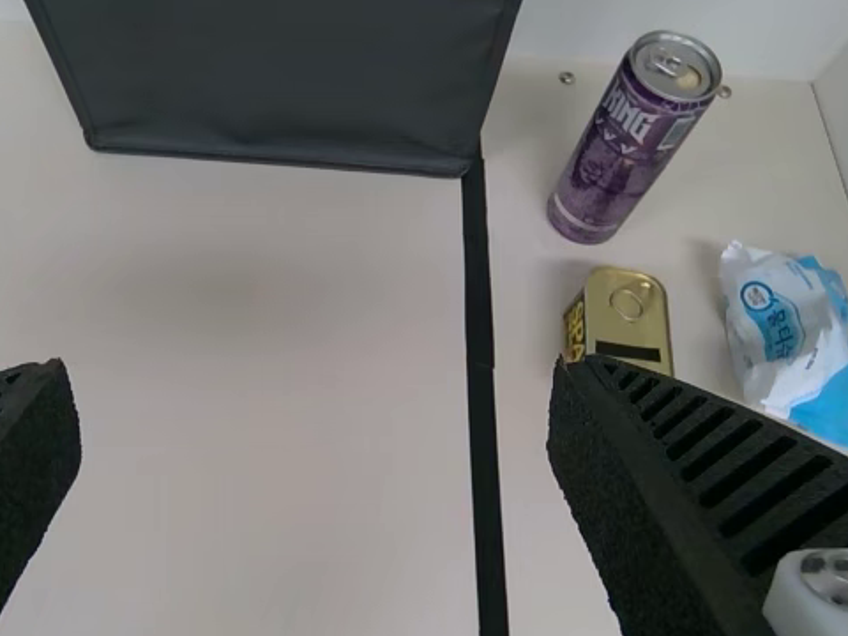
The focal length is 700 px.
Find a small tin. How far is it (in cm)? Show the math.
Pixel: (619, 315)
Endpoints: (566, 311), (668, 325)
Apparent size = √((668 - 566)² + (325 - 311)²) = 103 px
Physical size ≈ 6.4 cm
Distance from the camera = focal length · physical size / apparent size = 700 · 6.4 / 103 = 43.5 cm
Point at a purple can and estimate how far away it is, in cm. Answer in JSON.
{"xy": [666, 82], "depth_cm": 39.3}
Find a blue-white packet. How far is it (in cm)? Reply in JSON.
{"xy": [799, 364], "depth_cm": 42.1}
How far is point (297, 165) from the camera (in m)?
0.53
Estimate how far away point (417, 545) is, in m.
0.42
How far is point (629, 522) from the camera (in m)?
0.08
